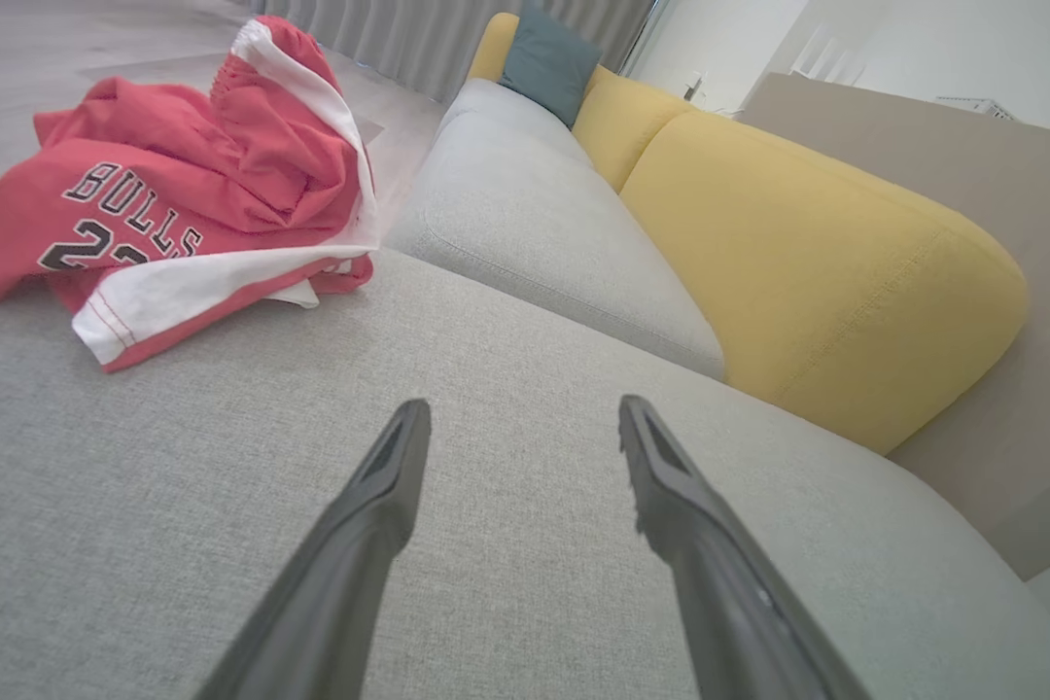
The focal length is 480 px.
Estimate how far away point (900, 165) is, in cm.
101.9
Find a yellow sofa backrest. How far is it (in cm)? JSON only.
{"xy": [859, 293], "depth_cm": 66.5}
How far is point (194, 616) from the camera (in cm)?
16.3
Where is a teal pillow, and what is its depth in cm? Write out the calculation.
Pixel: (553, 56)
Edge pixels: (513, 41), (585, 87)
Apparent size = √((585 − 513)² + (87 − 41)²) = 85 px
Actual size ≈ 43.3 cm
Depth = focal length × actual size / apparent size = 480 × 43.3 / 85 = 244.5 cm
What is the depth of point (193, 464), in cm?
20.1
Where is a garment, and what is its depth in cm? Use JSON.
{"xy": [186, 207], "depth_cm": 24.5}
